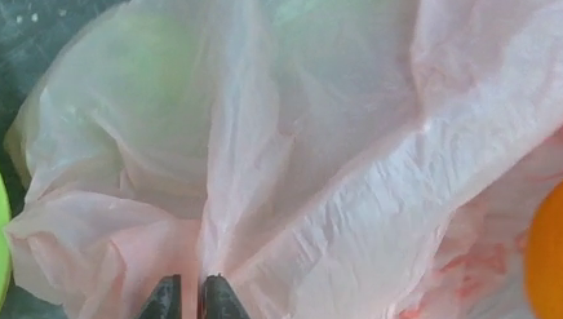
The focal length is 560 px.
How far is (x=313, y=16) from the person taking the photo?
20.4 cm

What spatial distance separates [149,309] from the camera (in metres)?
0.113

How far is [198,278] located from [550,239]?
0.347 ft

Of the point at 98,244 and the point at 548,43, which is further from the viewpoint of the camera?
the point at 548,43

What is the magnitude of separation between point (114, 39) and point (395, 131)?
0.099 metres

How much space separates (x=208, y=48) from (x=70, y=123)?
53 mm

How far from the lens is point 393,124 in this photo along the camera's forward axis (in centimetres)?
18.8

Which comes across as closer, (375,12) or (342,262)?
(342,262)

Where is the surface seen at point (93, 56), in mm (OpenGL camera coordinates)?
(-64, 35, -189)

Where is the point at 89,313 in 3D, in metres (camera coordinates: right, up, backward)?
(-0.053, -0.043, -0.147)

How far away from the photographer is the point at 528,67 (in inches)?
6.95

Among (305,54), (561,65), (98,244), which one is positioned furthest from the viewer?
(305,54)

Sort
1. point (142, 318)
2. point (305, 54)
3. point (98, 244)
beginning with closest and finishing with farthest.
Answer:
1. point (142, 318)
2. point (98, 244)
3. point (305, 54)

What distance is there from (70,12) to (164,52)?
104 mm

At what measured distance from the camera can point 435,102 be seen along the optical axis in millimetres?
174

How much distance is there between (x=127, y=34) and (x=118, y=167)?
0.160ft

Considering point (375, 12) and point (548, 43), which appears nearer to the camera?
point (548, 43)

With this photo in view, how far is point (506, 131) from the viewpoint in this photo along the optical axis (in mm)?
172

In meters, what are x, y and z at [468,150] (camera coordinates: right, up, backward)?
(0.052, 0.002, -0.170)

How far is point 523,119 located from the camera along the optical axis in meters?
0.173

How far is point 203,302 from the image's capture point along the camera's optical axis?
13.2cm

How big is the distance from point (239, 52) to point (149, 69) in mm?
35

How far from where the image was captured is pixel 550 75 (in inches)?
6.94
